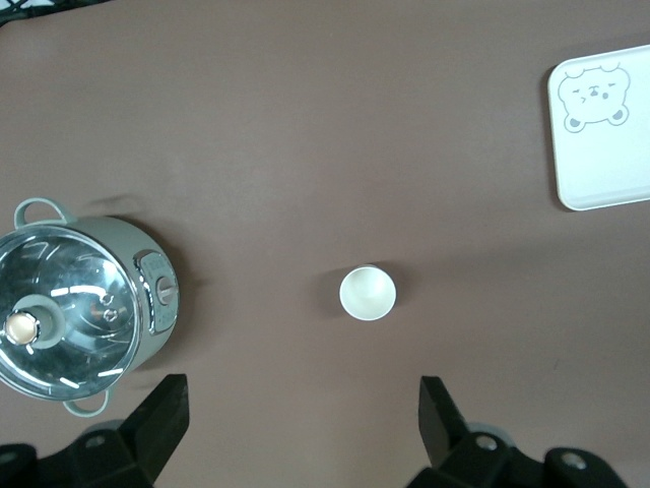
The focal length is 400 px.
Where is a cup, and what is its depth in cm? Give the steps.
Location: (367, 294)
Opposite edges: (348, 274), (387, 313)
Span in pixels = sqrt((387 - 348)**2 + (313 - 274)**2) = 55 px
Real span ~ 7.5 cm
Depth = focal length * real span / span in pixels = 400 * 7.5 / 55 = 54.5 cm
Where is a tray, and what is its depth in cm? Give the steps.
Location: (599, 94)
Opposite edges: (599, 54), (599, 206)
Span in pixels = 206 - 54 = 152 px
Real span ~ 22.3 cm
Depth = focal length * real span / span in pixels = 400 * 22.3 / 152 = 58.7 cm
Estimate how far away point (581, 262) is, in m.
0.614
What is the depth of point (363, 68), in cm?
59.2
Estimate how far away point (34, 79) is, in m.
0.614
